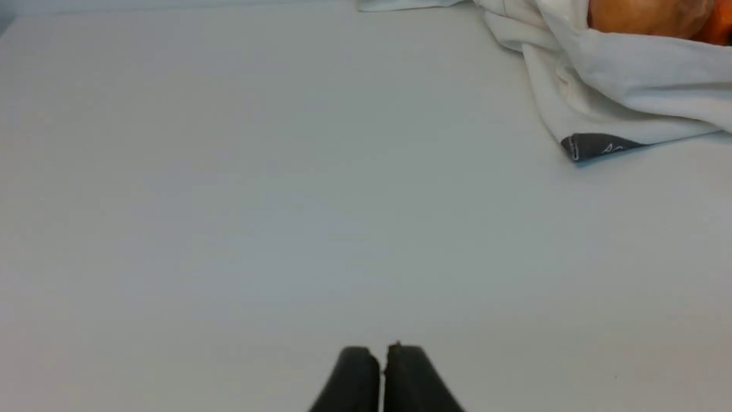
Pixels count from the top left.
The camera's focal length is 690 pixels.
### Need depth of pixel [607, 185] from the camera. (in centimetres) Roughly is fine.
36 cm.

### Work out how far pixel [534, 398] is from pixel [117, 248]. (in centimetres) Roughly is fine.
21 cm.

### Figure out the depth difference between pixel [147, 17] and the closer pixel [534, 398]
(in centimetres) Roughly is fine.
27 cm.

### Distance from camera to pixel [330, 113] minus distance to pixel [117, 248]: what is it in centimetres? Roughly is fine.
8 cm.

